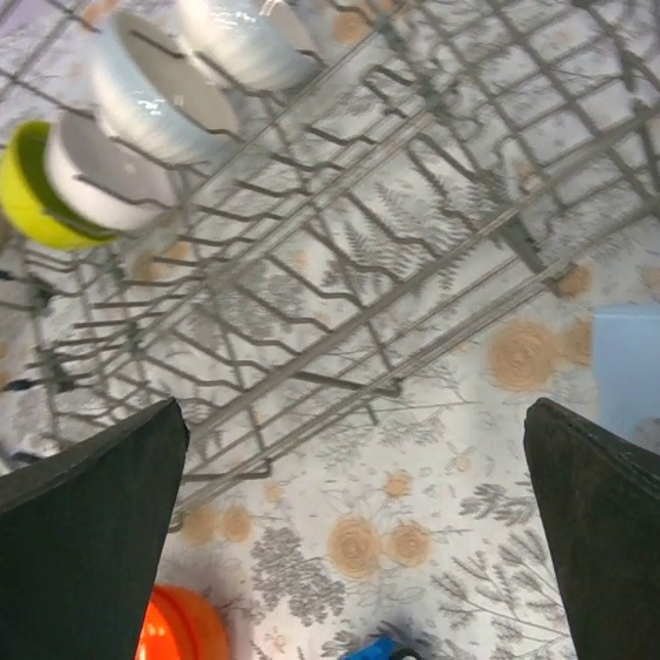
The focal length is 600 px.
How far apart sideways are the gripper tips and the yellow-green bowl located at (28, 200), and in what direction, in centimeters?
The off-center distance of the yellow-green bowl located at (28, 200) from the gripper centerline is 24.8 centimeters left.
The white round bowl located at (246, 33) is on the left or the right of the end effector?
From the hand's current position, the white round bowl located at (246, 33) is to the left.
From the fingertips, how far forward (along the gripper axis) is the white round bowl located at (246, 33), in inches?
Along where the gripper points, the separation between its tips and the white round bowl located at (246, 33) is 12.3 inches.
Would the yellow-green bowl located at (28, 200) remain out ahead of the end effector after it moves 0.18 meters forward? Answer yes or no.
yes
